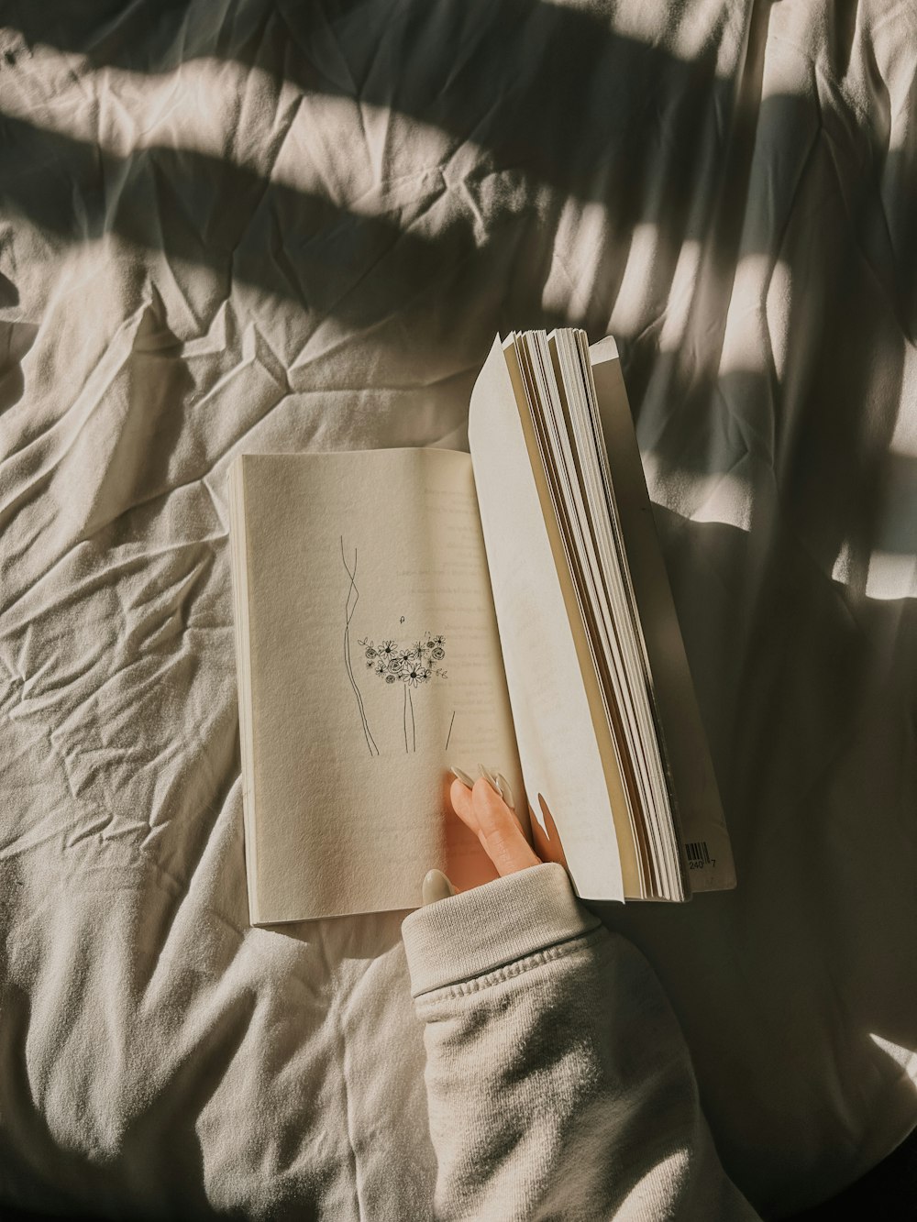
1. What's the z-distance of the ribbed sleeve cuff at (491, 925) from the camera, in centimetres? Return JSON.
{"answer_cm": 43.2}
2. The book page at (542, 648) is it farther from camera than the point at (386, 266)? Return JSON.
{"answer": false}
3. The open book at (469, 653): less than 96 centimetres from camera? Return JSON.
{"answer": true}
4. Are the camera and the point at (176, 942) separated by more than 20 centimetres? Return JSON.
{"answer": true}
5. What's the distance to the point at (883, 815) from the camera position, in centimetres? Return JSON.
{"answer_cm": 47.4}
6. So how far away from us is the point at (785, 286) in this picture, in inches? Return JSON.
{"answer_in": 20.2}
